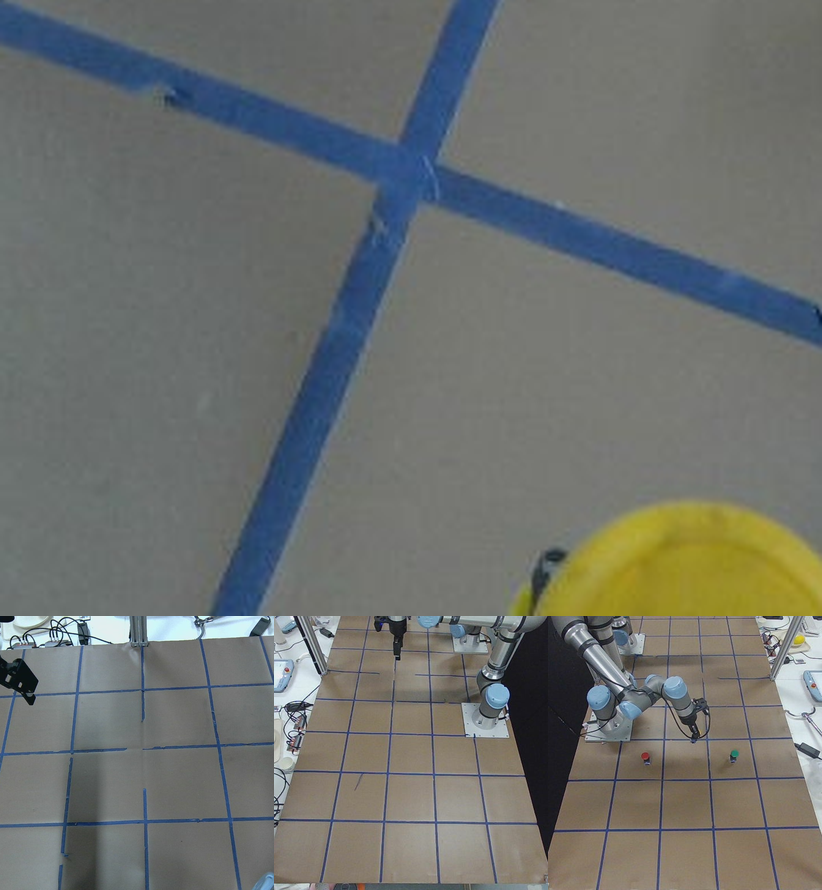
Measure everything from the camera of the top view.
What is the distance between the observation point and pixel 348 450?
0.30m

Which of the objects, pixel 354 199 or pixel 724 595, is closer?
pixel 724 595

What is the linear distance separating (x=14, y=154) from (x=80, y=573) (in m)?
0.10

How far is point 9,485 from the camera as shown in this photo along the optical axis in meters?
0.30

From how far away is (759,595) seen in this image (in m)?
0.14

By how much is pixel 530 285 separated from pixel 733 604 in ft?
0.53

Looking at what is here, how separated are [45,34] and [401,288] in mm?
101

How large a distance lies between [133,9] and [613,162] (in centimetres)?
11.8

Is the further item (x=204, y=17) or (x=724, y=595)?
(x=204, y=17)

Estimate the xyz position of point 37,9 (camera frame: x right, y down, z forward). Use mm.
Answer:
(-86, -70, 308)

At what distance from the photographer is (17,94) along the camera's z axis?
1.008ft

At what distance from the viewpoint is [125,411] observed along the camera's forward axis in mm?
302

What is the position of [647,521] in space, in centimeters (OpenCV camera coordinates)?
(2.8, 2.6, 15.1)

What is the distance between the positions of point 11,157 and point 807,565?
221mm

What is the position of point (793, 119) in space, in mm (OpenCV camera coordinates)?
(93, -46, 300)

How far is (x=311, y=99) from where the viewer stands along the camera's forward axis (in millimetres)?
305

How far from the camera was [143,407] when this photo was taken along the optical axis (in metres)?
0.30

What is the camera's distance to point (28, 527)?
301 millimetres

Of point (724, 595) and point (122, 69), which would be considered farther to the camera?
point (122, 69)

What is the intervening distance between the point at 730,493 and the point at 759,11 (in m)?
0.12

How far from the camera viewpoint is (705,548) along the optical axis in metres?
0.15
